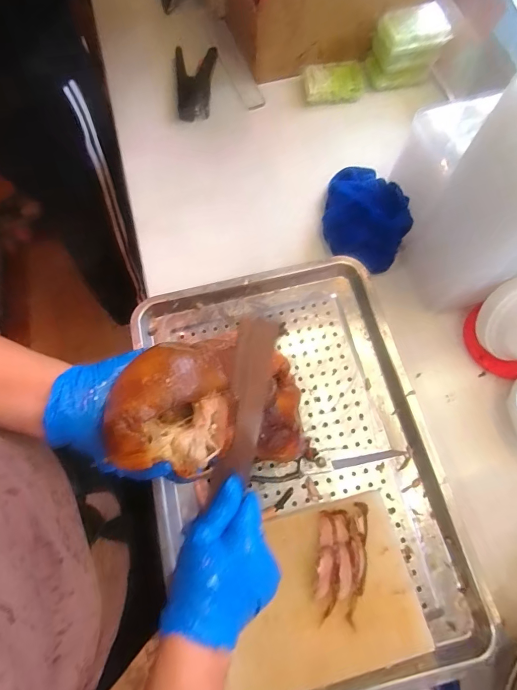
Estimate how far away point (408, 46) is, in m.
0.65
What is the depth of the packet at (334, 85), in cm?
72.3
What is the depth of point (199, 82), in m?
0.73
